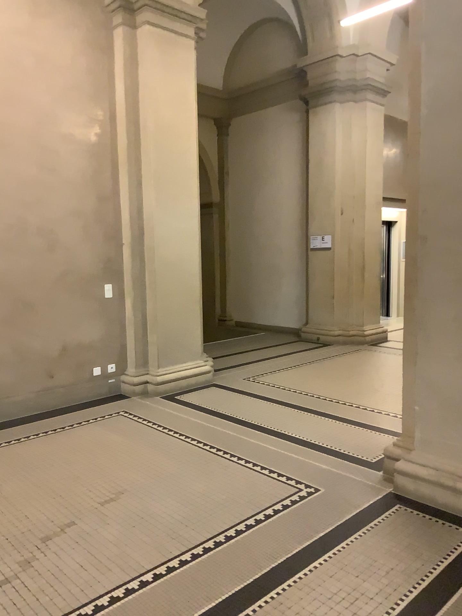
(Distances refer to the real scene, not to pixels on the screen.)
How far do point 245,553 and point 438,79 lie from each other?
288 centimetres

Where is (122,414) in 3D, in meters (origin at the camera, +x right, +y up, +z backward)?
(-1.03, -1.08, -4.88)

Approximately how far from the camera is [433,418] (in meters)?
3.14

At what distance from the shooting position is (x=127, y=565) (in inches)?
100

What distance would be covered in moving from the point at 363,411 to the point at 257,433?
113 centimetres

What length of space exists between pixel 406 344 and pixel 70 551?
7.57 ft

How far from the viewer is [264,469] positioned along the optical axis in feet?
11.9

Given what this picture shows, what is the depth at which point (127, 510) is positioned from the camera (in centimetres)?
308

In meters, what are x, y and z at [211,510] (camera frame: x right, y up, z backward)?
(-0.11, -1.26, -3.08)

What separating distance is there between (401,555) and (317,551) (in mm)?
421

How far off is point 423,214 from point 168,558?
2432 mm

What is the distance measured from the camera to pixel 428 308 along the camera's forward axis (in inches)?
124

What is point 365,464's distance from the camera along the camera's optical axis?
368 centimetres

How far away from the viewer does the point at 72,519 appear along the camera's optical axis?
9.78 ft

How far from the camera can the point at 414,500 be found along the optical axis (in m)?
3.17

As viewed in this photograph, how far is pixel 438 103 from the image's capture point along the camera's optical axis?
118 inches

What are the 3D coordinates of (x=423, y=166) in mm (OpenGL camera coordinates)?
(1172, 819, -3092)
